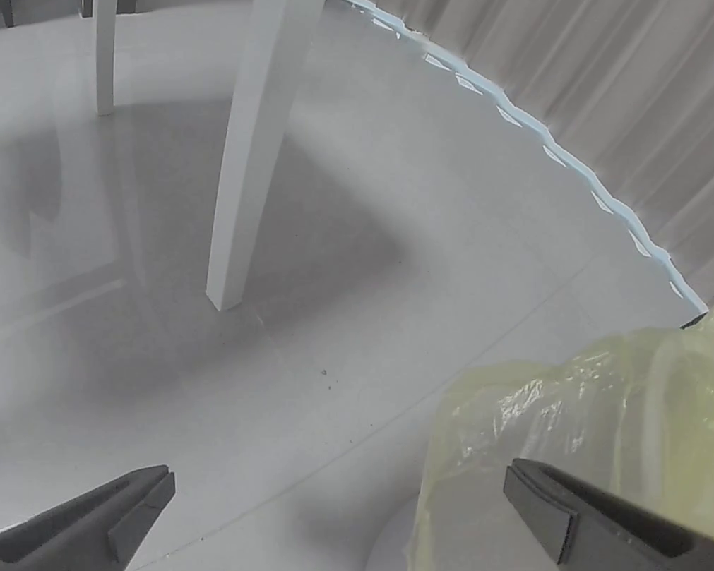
> distance from camera to the surface at (587, 265)? Answer in millimeters. Answer in a sentence.
Relative to the camera, the surface at (587, 265) sits at a depth of 702 millimetres.
> distance from camera to the surface at (217, 160)? Answer in millimeters. Answer in a sentence.
Relative to the camera, the surface at (217, 160) sits at a depth of 452 millimetres.
> distance from camera to the surface at (114, 519)? Answer in millimeters. Answer in a sentence.
Relative to the camera, the surface at (114, 519) sits at a depth of 60 millimetres.
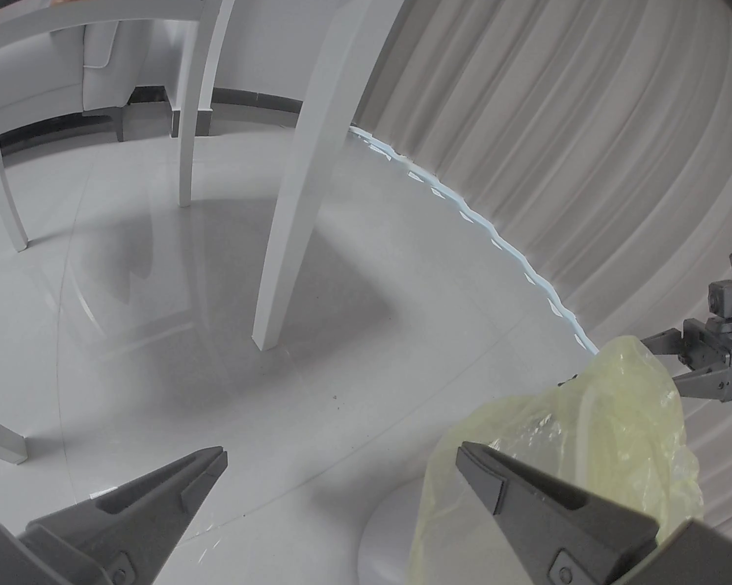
> distance from camera to the surface at (390, 234)? Answer in millimeters. Answer in a sentence.
Relative to the camera, the surface at (390, 234) sits at a depth of 700 millimetres.
> distance from camera to the surface at (425, 227)? Answer in millimeters. Answer in a sentence.
Relative to the camera, the surface at (425, 227) sits at a depth of 858 millimetres.
> distance from camera to the surface at (109, 327)? Answer in millimeters. Answer in a sentence.
Relative to the camera, the surface at (109, 327) sits at a depth of 221 millimetres.
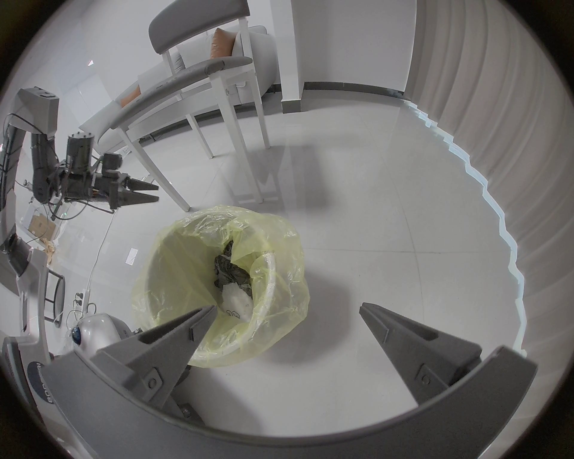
> distance from camera to the surface at (220, 290)? Answer in millimeters. Answer in a sentence.
Relative to the camera, the surface at (220, 290) sits at a depth of 357 millimetres.
> distance from camera to the surface at (228, 235)? Answer in millimeters. Answer in a sentence.
Relative to the camera, the surface at (228, 235) sits at a depth of 248 millimetres.
> distance from camera to the surface at (224, 195)? Answer in millimeters. Answer in a sentence.
Relative to the camera, the surface at (224, 195) sits at a depth of 607 millimetres.
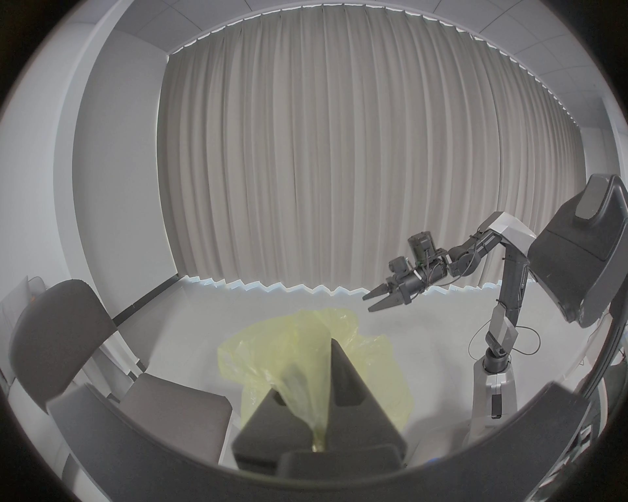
> distance from camera to the surface at (360, 265)? Answer in millimeters. Answer in a sentence.
Relative to the camera, the surface at (360, 265) sits at a depth of 1460 millimetres.
> distance from camera to the surface at (451, 244)? Answer in millimeters. Answer in a sentence.
Relative to the camera, the surface at (451, 244) sits at a depth of 1265 millimetres.
> distance from camera to the surface at (405, 359)? Answer in millimeters. Answer in a sentence.
Relative to the camera, the surface at (405, 359) sits at a depth of 834 millimetres.
